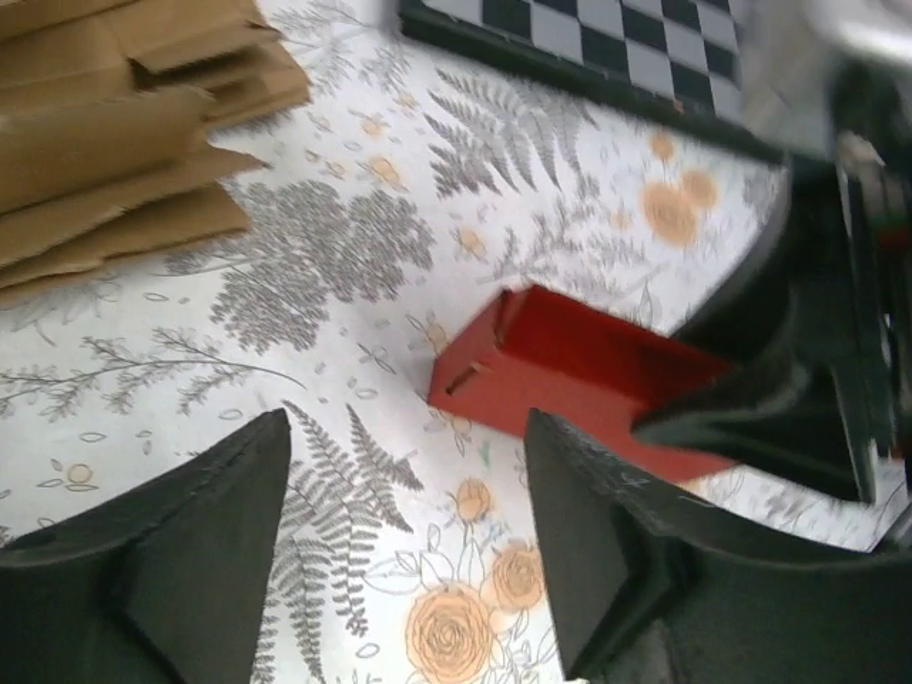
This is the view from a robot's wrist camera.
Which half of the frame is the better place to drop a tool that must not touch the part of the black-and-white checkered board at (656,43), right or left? left
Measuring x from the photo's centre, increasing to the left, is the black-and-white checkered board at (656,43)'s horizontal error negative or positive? negative
